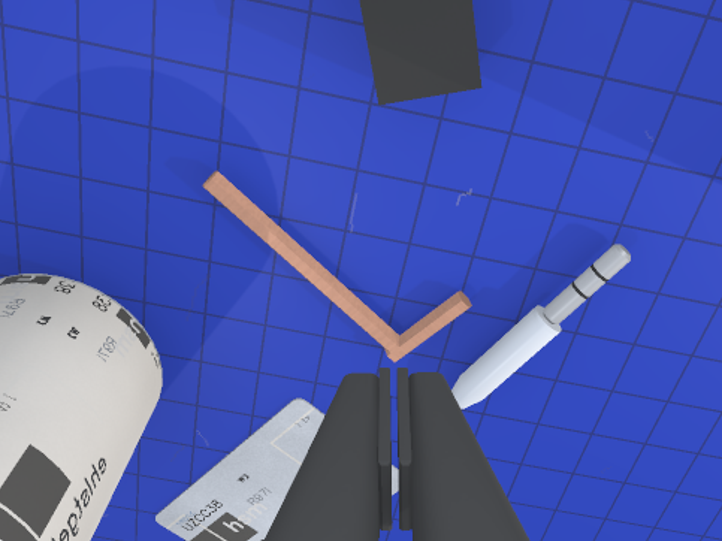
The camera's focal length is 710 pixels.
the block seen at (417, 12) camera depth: 15.8 cm
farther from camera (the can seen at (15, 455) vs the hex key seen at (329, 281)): the hex key
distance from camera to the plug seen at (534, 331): 20.8 cm
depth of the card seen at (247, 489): 26.1 cm
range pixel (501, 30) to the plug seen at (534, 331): 8.5 cm
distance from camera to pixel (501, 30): 17.7 cm
